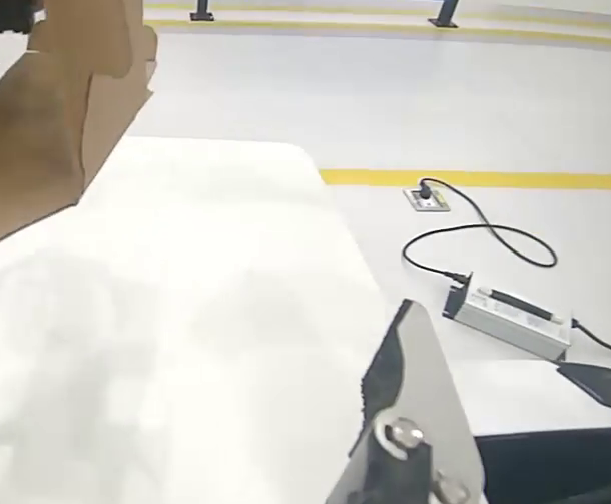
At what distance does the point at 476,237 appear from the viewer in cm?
169.8

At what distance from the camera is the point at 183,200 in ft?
1.779

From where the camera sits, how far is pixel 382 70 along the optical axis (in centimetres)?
264.0

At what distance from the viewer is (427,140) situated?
2143 mm

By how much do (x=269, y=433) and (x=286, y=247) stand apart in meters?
0.219

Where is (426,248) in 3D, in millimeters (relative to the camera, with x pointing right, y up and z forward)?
(347, 6, 1606)

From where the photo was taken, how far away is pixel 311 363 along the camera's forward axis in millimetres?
413

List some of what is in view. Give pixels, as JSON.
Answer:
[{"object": "cable", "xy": [453, 276]}]

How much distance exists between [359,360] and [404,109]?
6.738 feet

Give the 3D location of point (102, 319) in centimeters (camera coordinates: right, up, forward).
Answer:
(-16.8, -5.7, 38.3)

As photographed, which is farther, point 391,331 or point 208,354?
point 208,354

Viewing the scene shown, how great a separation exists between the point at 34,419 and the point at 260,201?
35.7cm

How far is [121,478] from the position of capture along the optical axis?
0.949 ft

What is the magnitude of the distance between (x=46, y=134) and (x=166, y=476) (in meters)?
0.237

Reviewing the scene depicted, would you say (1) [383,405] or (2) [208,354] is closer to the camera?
(1) [383,405]

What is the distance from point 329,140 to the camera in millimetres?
2022

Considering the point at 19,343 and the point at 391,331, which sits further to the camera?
the point at 19,343

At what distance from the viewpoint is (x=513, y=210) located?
1855 millimetres
